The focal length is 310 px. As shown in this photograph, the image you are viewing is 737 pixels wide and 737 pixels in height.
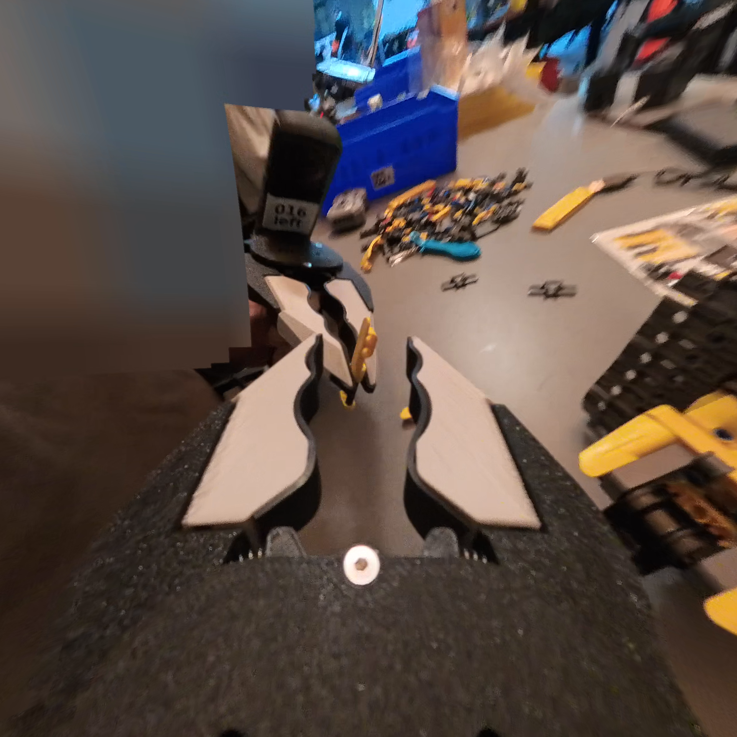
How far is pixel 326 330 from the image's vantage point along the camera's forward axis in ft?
0.600

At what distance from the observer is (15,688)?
12.3 centimetres

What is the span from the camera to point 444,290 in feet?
1.134

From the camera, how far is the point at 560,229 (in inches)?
14.01

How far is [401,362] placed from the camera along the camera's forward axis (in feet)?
0.957

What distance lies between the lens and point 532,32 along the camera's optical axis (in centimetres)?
117.0

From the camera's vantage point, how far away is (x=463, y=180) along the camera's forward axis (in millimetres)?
531

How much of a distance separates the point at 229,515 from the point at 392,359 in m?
0.244

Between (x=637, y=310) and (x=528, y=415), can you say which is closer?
(x=528, y=415)

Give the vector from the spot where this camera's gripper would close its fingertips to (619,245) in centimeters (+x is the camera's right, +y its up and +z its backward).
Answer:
(25.1, 10.8, -15.6)

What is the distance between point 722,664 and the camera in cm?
12.6

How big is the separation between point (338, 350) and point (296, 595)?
135 mm

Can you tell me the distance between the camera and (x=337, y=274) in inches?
9.57

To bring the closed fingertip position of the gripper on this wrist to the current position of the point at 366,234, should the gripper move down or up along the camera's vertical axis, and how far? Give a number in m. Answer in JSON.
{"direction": "up", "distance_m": 0.199}

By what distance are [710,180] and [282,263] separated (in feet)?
1.460

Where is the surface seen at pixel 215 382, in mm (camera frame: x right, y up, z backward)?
(-153, -14, -309)

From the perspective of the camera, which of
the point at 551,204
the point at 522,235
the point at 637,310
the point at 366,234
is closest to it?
the point at 637,310

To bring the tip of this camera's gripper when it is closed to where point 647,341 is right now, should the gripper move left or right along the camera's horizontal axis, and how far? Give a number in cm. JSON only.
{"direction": "right", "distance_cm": 13.7}

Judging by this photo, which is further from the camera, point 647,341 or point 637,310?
point 637,310

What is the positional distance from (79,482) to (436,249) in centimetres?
39.5

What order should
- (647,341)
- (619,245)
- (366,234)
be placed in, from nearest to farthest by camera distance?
1. (647,341)
2. (619,245)
3. (366,234)

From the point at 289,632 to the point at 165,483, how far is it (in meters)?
0.044

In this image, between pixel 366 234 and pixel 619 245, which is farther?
pixel 366 234

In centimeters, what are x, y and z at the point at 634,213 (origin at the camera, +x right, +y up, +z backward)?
(28.8, 16.8, -33.5)

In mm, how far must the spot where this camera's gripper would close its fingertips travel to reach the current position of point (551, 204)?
390

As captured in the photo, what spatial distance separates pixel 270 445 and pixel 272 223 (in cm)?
21.5

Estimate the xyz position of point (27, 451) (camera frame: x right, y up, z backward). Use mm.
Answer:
(-175, -43, -158)
